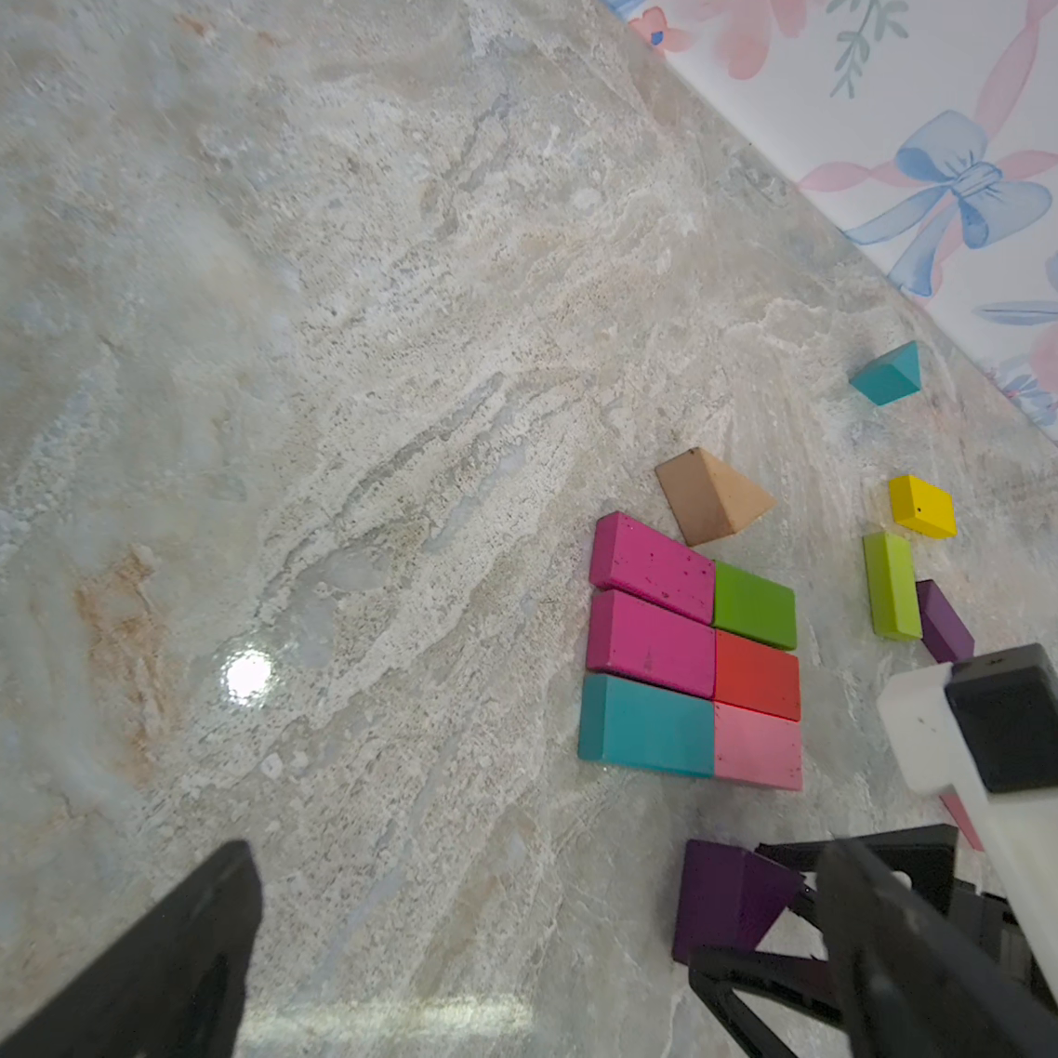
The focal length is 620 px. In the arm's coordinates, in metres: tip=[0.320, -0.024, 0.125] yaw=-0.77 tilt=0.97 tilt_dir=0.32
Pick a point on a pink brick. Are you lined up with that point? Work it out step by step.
Pink brick: pixel (645, 563)
Where the gripper would land if it went straight down: (325, 810)
Gap right in the image ≈ 0.119 m
Gap up in the image ≈ 0.084 m
Image right, in the arm's axes = (cos(yaw), sin(yaw)) = (cos(-0.77), sin(-0.77)) = (0.718, -0.696)
Image up, in the arm's axes = (-sin(yaw), cos(yaw)) = (0.696, 0.718)
Move = gap right * image right + gap up * image up = 0.119 * (0.718, -0.696) + 0.084 * (0.696, 0.718) = (0.144, -0.023) m
Goal = tip + move = (0.320, -0.024) + (0.144, -0.023) = (0.464, -0.047) m
Distance to move = sqrt(0.144^2 + (-0.023)^2) = 0.146 m
Lined up (within 0.02 m)? 0.146 >= 0.02, so no
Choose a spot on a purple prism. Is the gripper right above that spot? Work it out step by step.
Purple prism: pixel (738, 889)
Where the gripper would land if it went straight down: (325, 810)
Gap right in the image ≈ 0.149 m
Gap up in the image ≈ -0.031 m
Image right, in the arm's axes = (cos(yaw), sin(yaw)) = (cos(-0.77), sin(-0.77)) = (0.718, -0.696)
Image up, in the arm's axes = (-sin(yaw), cos(yaw)) = (0.696, 0.718)
Move = gap right * image right + gap up * image up = 0.149 * (0.718, -0.696) + (-0.031) * (0.696, 0.718) = (0.085, -0.126) m
Goal = tip + move = (0.320, -0.024) + (0.085, -0.126) = (0.405, -0.150) m
Distance to move = sqrt(0.085^2 + (-0.126)^2) = 0.152 m
Lined up (within 0.02 m)? 0.152 >= 0.02, so no
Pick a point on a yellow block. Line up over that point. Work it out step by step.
Yellow block: pixel (919, 502)
Where the gripper would land if it went straight down: (325, 810)
Gap right in the image ≈ 0.378 m
Gap up in the image ≈ 0.165 m
Image right, in the arm's axes = (cos(yaw), sin(yaw)) = (cos(-0.77), sin(-0.77)) = (0.718, -0.696)
Image up, in the arm's axes = (-sin(yaw), cos(yaw)) = (0.696, 0.718)
Move = gap right * image right + gap up * image up = 0.378 * (0.718, -0.696) + 0.165 * (0.696, 0.718) = (0.386, -0.145) m
Goal = tip + move = (0.320, -0.024) + (0.386, -0.145) = (0.706, -0.169) m
Distance to move = sqrt(0.386^2 + (-0.145)^2) = 0.412 m
Lined up to begin with (within 0.02 m)? 0.412 >= 0.02, so no
